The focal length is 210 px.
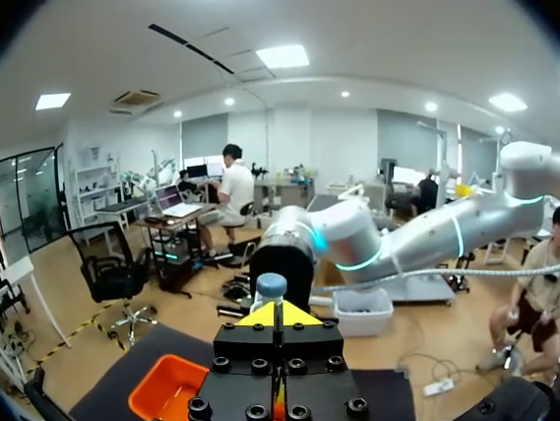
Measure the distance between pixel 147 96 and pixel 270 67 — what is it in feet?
7.44

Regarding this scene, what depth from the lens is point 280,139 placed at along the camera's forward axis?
15.391 feet

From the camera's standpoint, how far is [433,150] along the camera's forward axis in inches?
157.13

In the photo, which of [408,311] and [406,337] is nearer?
[406,337]

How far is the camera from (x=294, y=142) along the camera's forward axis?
4.62 meters

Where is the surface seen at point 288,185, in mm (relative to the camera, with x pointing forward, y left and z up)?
(3519, -150, 416)

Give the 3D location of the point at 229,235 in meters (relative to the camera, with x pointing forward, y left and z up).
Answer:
(2.538, 0.623, -0.303)

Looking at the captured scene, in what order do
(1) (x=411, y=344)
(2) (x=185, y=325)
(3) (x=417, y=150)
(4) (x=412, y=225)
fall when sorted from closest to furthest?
(4) (x=412, y=225) → (1) (x=411, y=344) → (2) (x=185, y=325) → (3) (x=417, y=150)

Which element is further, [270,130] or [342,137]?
[270,130]

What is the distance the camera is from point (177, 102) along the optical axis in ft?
11.02

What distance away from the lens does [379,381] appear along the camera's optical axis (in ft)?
1.00

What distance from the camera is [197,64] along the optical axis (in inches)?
86.53

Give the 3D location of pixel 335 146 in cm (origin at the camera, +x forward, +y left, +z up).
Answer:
(458.3, -127.3, 149.3)

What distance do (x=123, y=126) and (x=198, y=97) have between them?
7.160ft

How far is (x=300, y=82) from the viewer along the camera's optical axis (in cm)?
301.2

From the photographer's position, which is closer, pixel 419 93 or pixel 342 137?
pixel 419 93

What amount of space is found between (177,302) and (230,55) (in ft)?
9.55

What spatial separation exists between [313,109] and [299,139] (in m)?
0.83

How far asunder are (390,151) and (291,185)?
8.987 ft

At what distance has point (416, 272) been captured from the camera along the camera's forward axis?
28.8cm

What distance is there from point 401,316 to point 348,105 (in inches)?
171.17

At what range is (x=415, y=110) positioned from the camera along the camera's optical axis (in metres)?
3.61

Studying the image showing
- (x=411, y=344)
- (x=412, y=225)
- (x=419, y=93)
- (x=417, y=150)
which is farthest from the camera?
(x=417, y=150)
